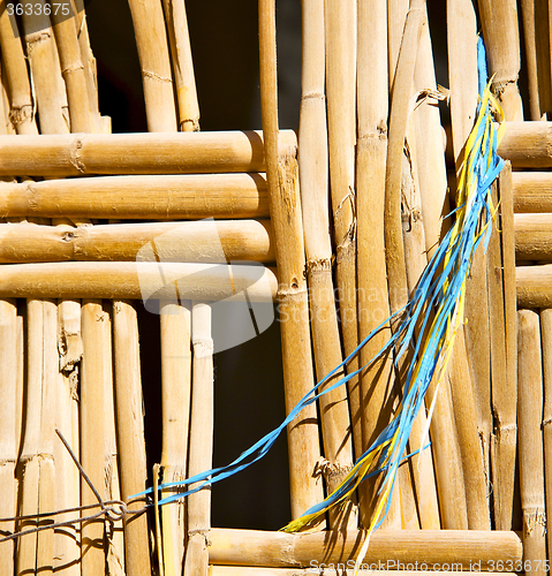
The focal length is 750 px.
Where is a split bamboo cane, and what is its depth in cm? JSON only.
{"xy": [376, 552], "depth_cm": 43.2}
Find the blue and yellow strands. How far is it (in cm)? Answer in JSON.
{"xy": [410, 330], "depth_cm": 42.8}
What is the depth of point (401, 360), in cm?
43.8
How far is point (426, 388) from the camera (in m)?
0.435
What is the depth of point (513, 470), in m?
0.437
